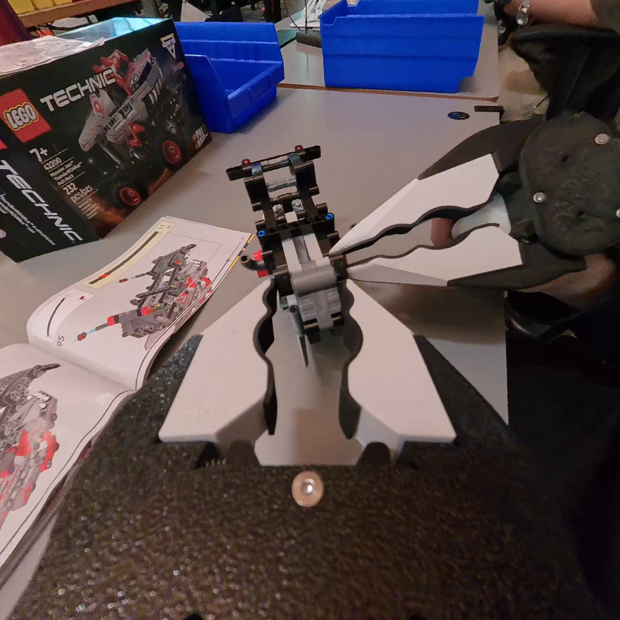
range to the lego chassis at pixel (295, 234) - 17.6 centimetres.
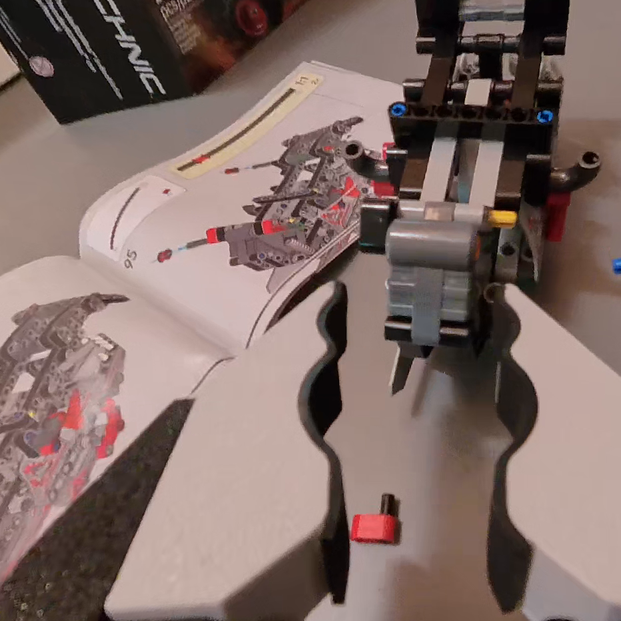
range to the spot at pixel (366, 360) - 22.4 centimetres.
